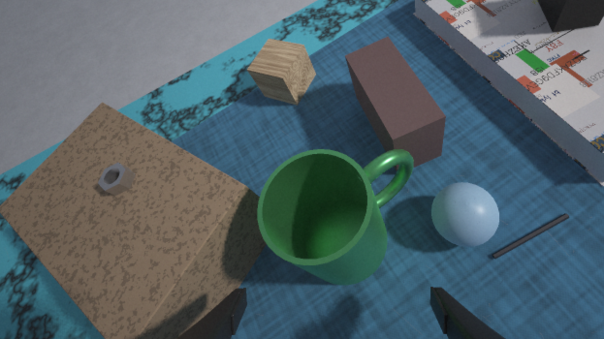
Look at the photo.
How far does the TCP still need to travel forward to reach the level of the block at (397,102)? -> 0.072 m.
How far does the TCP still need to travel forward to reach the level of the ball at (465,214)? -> 0.028 m.
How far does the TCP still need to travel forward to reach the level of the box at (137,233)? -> 0.036 m.
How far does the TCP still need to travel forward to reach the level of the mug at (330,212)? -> 0.086 m.
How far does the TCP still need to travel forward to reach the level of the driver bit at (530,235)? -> 0.046 m.
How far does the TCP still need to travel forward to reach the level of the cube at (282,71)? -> 0.142 m.
